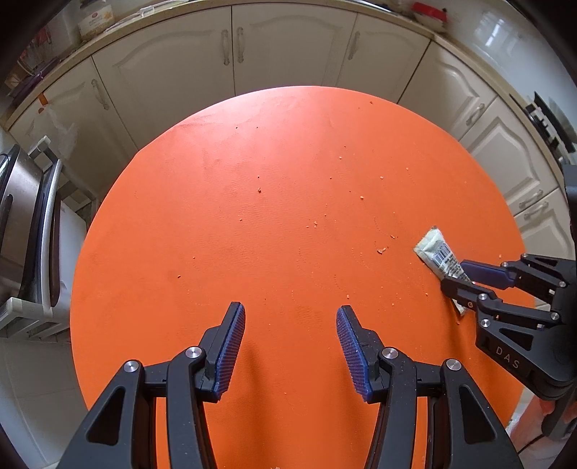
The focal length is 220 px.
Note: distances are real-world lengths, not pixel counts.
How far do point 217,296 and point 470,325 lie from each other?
24.0cm

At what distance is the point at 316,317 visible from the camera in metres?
0.16

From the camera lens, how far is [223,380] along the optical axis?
0.08 meters

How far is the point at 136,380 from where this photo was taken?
5.8cm

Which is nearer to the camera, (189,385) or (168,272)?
(189,385)

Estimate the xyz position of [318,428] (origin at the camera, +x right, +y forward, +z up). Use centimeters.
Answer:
(2.2, 13.5, -13.5)

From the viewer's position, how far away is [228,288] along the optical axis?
160 millimetres

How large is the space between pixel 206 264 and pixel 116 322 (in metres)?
0.10

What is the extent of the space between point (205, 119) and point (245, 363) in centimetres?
24.5

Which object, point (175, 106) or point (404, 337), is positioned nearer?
point (404, 337)

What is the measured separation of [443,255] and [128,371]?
9.04 inches

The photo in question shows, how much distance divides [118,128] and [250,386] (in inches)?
35.94

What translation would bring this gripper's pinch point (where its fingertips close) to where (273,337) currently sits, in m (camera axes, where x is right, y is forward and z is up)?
(-0.011, 0.023, -0.025)

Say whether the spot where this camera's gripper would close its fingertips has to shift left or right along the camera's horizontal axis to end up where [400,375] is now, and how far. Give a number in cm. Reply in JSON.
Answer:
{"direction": "right", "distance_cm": 4.0}

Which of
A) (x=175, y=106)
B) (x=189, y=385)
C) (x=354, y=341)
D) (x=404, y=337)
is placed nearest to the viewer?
(x=189, y=385)

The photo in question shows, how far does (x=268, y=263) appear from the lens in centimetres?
16.9

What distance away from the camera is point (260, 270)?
0.546ft

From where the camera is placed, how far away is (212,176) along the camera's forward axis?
0.609ft

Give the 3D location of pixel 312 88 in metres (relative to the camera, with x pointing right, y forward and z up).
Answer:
(0.030, 0.240, 0.218)

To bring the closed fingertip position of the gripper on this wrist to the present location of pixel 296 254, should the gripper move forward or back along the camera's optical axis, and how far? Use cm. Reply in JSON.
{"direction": "forward", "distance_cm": 4.2}

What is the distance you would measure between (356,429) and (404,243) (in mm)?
166

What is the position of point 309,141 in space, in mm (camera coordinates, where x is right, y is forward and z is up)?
(20, 208, 112)

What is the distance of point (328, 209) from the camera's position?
18.7cm

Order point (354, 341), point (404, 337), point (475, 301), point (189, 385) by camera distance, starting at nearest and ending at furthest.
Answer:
point (189, 385) → point (354, 341) → point (475, 301) → point (404, 337)

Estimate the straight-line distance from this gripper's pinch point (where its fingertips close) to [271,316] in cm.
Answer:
3.2

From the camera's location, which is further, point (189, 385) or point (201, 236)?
point (201, 236)

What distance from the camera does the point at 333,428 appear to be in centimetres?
13.5
